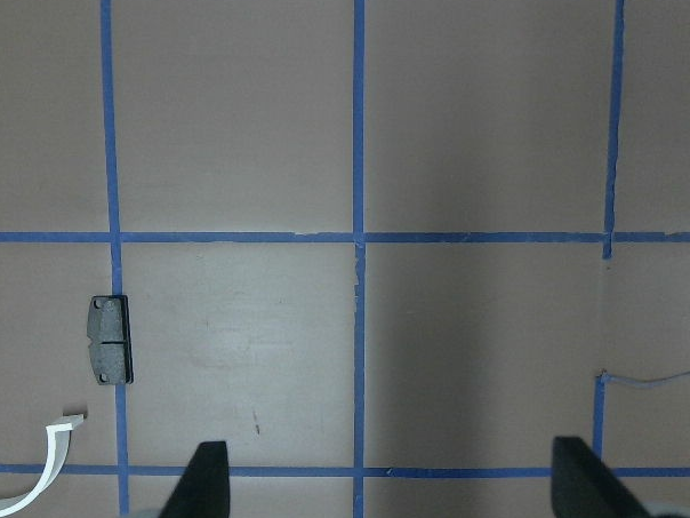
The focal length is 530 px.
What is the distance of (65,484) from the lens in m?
0.543

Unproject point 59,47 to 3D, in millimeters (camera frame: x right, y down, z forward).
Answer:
(-271, -201, 503)

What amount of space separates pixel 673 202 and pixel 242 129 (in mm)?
422

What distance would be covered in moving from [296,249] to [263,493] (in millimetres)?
252

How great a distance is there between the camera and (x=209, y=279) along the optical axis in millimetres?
522

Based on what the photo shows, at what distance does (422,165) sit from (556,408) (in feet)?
0.914

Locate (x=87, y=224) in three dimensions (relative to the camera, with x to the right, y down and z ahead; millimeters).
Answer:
(-252, -34, 518)

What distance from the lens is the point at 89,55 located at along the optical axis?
50.4 centimetres

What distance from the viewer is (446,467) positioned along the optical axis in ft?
1.765

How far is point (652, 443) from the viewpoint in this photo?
53.4 centimetres

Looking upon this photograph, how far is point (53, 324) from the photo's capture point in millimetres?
528

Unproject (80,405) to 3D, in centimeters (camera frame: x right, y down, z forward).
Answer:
(-26.7, 14.8, 53.5)

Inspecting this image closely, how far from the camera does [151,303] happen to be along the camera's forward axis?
0.525 meters

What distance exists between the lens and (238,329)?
527 millimetres

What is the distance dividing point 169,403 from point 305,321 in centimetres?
16.1

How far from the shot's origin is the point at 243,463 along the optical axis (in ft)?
1.770

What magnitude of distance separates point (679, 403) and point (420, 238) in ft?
1.016

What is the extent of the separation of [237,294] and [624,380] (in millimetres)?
395
